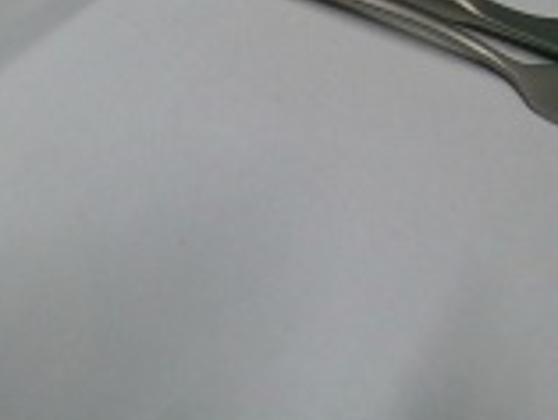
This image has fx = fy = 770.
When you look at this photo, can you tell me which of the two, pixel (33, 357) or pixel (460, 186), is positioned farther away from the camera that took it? Pixel (460, 186).
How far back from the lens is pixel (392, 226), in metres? 0.174m.
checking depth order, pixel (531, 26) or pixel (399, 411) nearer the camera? Pixel (399, 411).
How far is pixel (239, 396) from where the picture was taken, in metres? 0.142m.
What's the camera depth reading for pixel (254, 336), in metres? 0.151m.
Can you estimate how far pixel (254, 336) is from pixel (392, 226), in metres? 0.043m.
